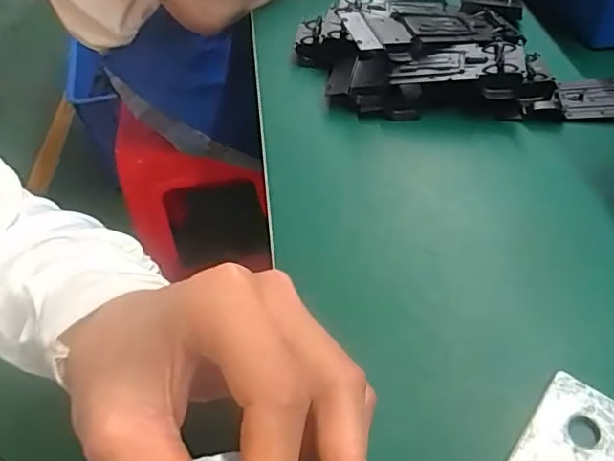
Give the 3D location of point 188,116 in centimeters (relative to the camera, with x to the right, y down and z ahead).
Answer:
(-18.0, -18.4, 89.4)

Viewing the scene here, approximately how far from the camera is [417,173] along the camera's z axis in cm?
46.2

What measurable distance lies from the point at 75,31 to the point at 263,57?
346 mm

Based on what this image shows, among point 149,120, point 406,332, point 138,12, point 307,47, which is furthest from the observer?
point 149,120

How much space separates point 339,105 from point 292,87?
8.2 centimetres

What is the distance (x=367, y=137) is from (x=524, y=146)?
151 millimetres

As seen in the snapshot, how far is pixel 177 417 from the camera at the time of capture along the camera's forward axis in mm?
193

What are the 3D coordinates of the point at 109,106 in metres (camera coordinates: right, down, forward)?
(-0.508, -0.333, 1.530)

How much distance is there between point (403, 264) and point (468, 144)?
16.5 cm

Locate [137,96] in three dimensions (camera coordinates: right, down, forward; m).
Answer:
(-0.255, -0.211, 0.889)

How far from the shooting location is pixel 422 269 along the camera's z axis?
1.262 feet

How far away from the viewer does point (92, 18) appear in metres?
0.799

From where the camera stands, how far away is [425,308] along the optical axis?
0.360 metres

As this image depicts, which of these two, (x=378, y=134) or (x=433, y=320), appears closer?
(x=433, y=320)

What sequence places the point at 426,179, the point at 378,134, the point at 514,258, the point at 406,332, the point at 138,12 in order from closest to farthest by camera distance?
the point at 406,332
the point at 514,258
the point at 426,179
the point at 378,134
the point at 138,12

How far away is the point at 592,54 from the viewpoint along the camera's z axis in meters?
0.585

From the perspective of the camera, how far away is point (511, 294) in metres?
0.360

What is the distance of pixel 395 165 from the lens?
1.555ft

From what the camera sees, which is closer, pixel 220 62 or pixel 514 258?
pixel 514 258

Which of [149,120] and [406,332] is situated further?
[149,120]

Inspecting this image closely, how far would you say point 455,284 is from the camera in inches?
14.65

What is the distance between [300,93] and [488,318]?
34.1cm

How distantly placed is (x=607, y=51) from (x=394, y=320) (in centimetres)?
46.6
